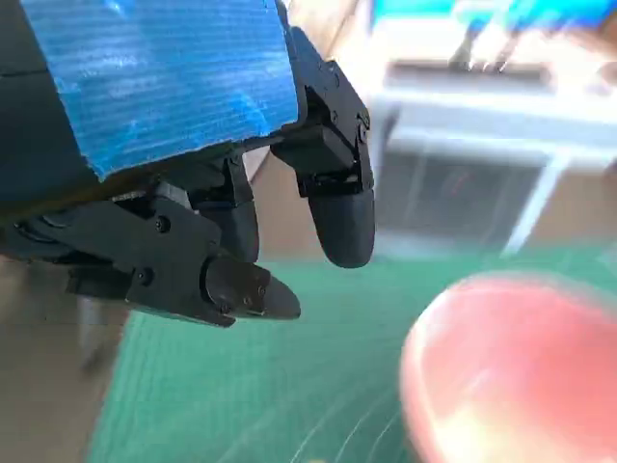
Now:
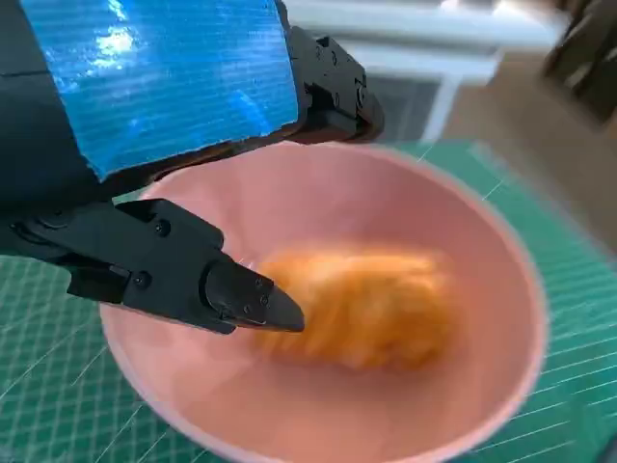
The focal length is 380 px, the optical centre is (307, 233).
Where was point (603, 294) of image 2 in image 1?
out of view
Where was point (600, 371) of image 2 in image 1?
out of view
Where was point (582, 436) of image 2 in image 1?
out of view
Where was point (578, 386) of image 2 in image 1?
out of view
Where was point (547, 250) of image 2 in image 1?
out of view
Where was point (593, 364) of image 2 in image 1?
out of view
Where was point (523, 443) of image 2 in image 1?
out of view
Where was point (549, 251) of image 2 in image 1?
out of view
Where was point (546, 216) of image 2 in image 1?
out of view
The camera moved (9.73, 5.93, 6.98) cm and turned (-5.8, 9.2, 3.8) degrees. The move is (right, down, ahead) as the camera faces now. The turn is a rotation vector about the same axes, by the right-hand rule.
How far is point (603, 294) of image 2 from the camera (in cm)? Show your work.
In image 1: out of view, so can't triangulate
Estimated depth ≈ 30.4 cm
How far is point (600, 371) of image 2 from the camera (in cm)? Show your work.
In image 1: out of view, so can't triangulate
Estimated depth ≈ 24.9 cm
